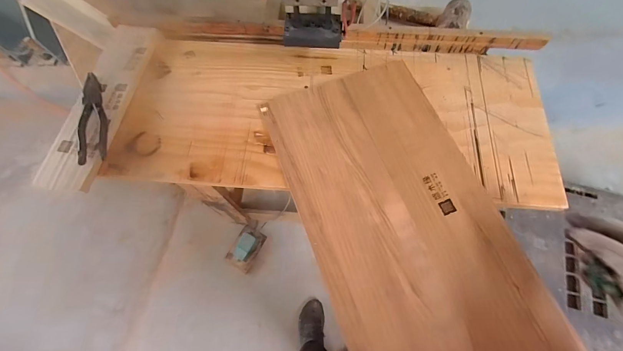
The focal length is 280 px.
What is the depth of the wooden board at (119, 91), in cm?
53.0
